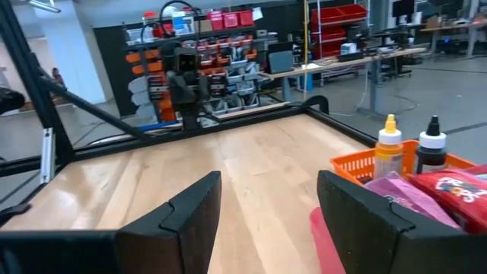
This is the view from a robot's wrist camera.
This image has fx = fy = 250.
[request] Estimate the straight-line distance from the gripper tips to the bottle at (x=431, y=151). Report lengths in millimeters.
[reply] 307 mm
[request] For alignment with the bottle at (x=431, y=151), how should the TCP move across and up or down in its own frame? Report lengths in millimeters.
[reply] 230 mm to the right; 69 mm down
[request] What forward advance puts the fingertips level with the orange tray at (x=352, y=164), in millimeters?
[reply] 250 mm
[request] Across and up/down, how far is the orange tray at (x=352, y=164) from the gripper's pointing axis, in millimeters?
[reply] 158 mm to the right; 118 mm down
